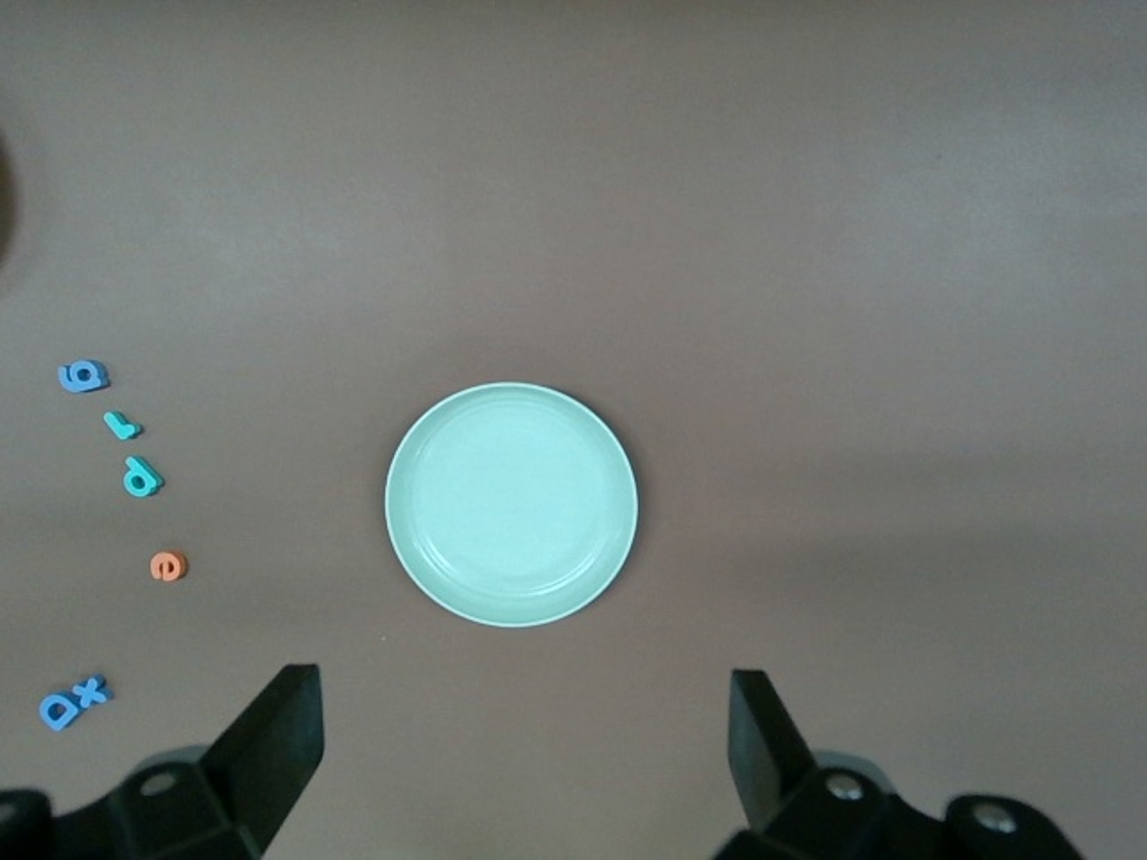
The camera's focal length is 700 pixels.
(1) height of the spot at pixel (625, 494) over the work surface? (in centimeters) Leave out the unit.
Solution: 1.8
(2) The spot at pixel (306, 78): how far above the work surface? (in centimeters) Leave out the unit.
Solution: 0.0
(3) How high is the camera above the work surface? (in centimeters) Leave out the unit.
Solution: 55.0
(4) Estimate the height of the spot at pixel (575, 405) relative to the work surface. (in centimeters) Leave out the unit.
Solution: 2.2
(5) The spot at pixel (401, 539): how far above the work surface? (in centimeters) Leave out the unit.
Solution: 2.2
